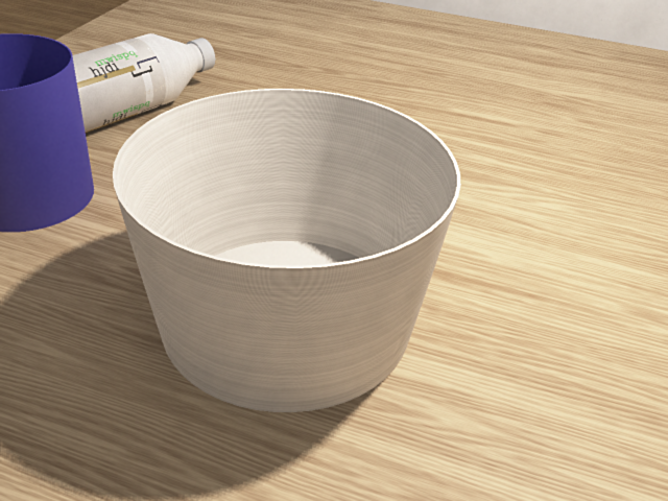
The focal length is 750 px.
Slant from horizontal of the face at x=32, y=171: 90°
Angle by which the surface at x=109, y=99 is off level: 84°
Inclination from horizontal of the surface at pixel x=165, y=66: 62°
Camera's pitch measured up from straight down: 53°
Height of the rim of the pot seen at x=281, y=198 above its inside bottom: 11cm
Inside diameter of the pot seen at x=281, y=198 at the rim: 18cm
